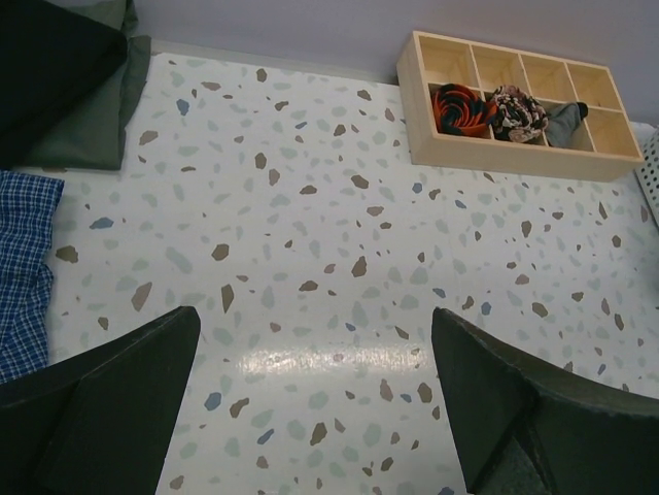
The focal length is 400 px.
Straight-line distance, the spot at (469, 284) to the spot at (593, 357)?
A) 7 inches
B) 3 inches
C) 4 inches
A
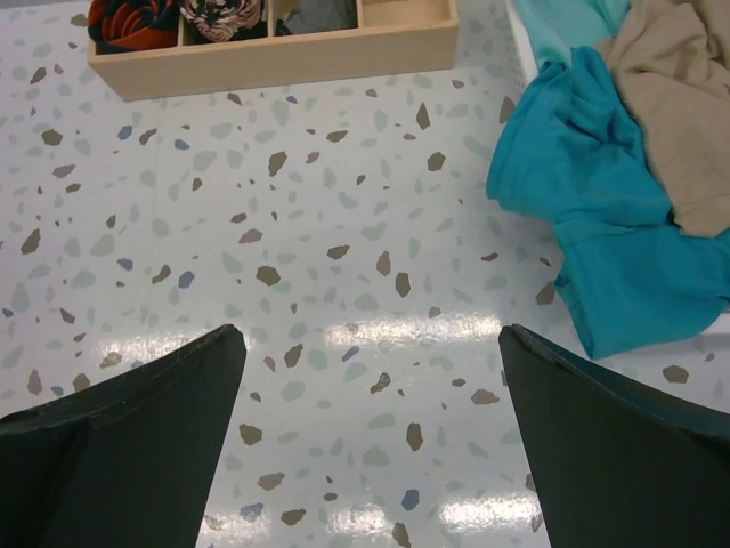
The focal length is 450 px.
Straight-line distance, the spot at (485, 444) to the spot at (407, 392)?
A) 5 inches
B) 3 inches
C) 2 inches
B
